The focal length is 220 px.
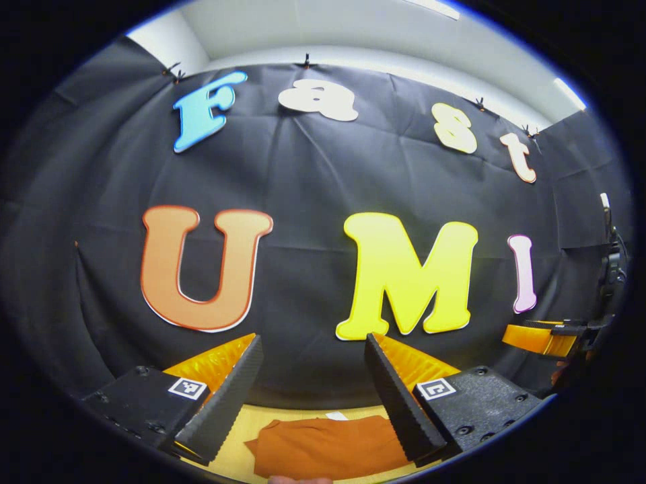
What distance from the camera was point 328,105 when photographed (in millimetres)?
491

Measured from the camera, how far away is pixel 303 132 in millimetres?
461

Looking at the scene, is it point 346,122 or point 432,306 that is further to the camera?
point 346,122

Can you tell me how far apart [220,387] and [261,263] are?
12.82 inches

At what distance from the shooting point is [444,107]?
1.780ft

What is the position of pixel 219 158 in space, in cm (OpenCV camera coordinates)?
(-24.5, -22.5, 43.4)

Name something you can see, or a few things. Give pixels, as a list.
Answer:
- orange garment (328,447)
- worktop (241,430)

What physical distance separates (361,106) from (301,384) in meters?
0.818

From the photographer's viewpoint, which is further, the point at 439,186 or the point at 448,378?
the point at 439,186

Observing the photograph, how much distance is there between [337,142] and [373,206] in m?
0.199

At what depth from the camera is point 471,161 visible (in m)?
0.493

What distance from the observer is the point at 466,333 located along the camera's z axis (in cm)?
39.1

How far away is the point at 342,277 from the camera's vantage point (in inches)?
15.67

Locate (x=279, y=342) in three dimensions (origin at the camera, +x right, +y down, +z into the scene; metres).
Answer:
(-0.081, 0.215, 0.359)

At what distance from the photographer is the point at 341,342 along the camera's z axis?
372 millimetres

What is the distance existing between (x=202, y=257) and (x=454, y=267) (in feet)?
1.774

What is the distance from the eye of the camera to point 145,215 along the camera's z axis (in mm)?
378

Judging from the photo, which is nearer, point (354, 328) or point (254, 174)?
point (354, 328)
